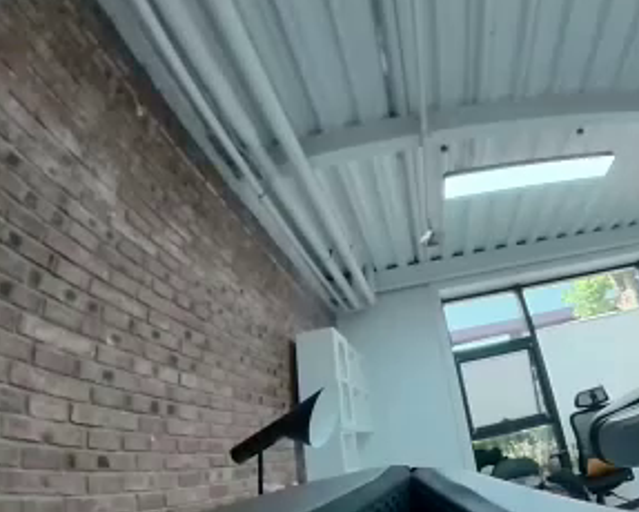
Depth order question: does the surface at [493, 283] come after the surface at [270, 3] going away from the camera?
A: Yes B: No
A
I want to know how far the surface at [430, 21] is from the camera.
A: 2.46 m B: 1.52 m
B
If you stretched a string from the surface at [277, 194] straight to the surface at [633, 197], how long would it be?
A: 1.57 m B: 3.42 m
B
